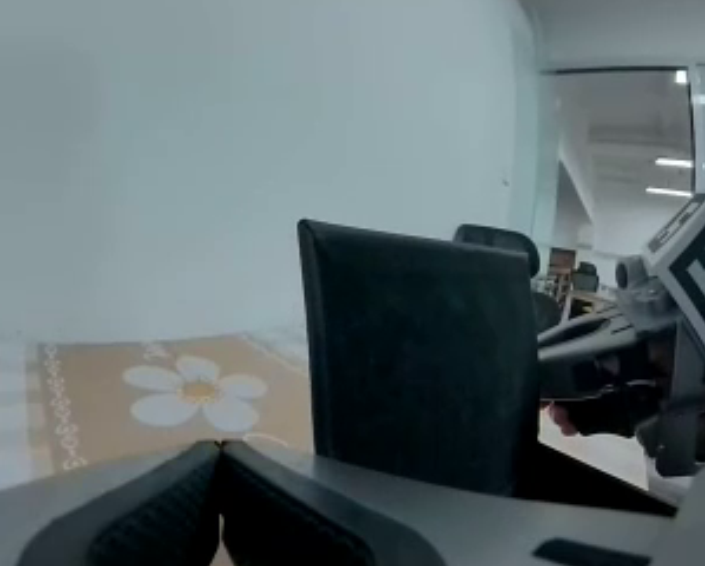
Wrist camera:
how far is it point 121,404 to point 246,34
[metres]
Approx. 0.604 m
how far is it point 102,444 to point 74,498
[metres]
Approx. 0.253 m
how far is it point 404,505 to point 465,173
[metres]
Approx. 1.343 m
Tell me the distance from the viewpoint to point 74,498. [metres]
Approx. 0.055 m
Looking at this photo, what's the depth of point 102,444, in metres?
Approx. 0.238 m
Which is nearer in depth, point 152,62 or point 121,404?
Point 121,404
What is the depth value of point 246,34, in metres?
Approx. 0.514 m
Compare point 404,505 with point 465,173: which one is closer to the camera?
Point 404,505
